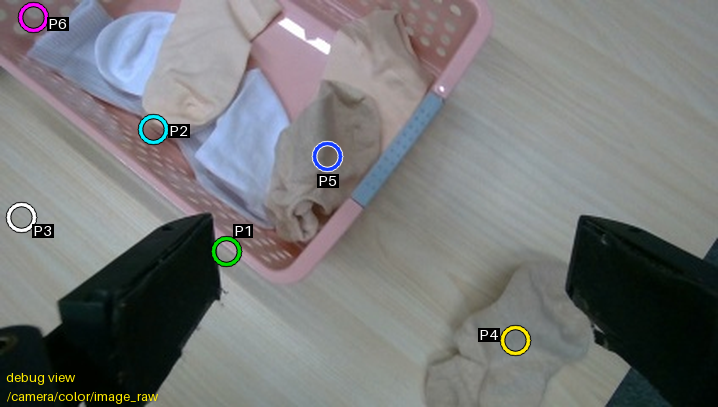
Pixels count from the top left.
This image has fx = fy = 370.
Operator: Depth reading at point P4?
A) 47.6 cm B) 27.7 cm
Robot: B)
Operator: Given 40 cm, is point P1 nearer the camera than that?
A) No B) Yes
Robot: B)
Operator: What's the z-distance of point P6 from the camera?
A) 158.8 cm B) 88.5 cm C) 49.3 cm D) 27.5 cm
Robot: D)
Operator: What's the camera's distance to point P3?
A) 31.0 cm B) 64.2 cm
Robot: A)
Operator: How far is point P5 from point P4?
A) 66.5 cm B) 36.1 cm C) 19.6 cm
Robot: C)
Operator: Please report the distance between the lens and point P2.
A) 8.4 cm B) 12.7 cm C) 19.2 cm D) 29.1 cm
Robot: D)
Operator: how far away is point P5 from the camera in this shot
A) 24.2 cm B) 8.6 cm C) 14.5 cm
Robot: A)
